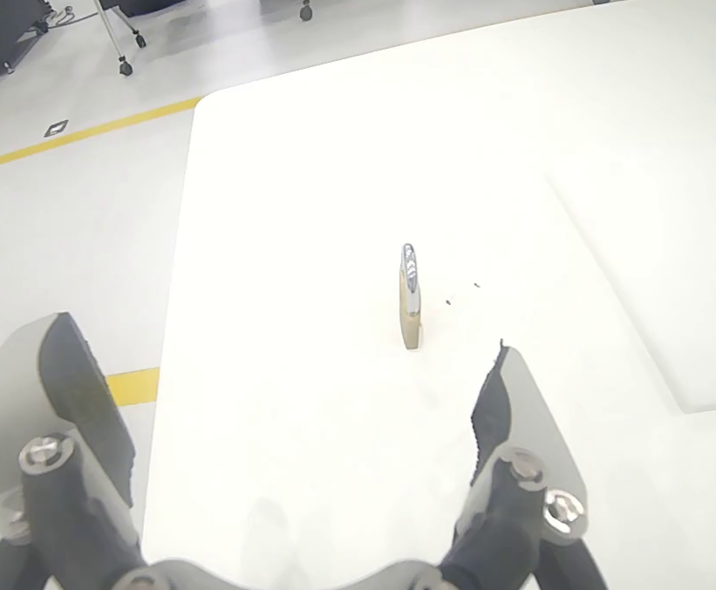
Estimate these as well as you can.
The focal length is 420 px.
Estimate how far from the lens the surface at (x=85, y=47) is. In centimeters, please. Roughly is fine. Reply in plain English.
That's 289 cm.

Compute the depth of the silver shackle at (x=407, y=301) in camera coordinates. In centimeters, please. Roughly is fine. Reply in plain English.
The depth is 24 cm.

Depth reading at the surface at (x=3, y=76) in centimeters? Roughly is fine. Reply in plain English.
The depth is 289 cm.

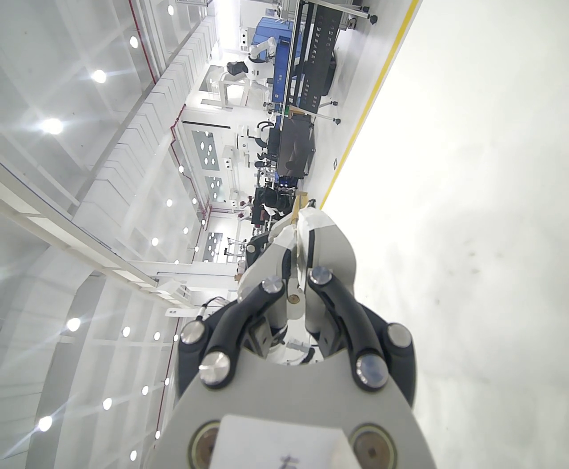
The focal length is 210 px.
Estimate how far from the lens the surface at (x=301, y=161) is. In centimeters, please. Roughly is fine. Reply in plain English.
That's 450 cm.

Compute the depth of the surface at (x=432, y=302) in camera coordinates. In centimeters, please. Roughly is fine. Reply in plain English.
The depth is 27 cm.

Depth reading at the surface at (x=257, y=305) in centimeters? Roughly is fine. Reply in plain English.
The depth is 8 cm.

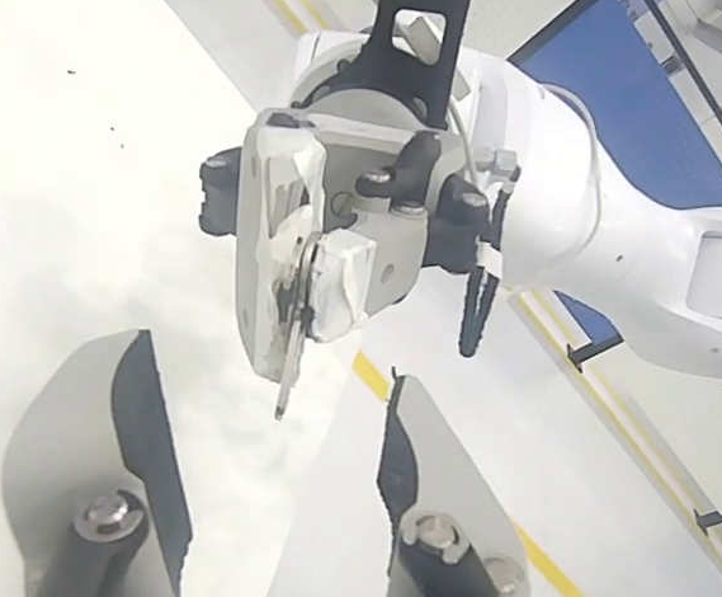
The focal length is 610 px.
Estimate how far from the lens the surface at (x=175, y=106) is. In centimeters, please. Roughly is fine. Reply in plain English.
That's 55 cm.

Compute the depth of the surface at (x=590, y=415) in camera coordinates. In centimeters, please. Roughly is fine. Reply in plain English.
The depth is 328 cm.

Depth reading at the surface at (x=371, y=84) in centimeters? Roughly is fine. Reply in plain English.
The depth is 26 cm.

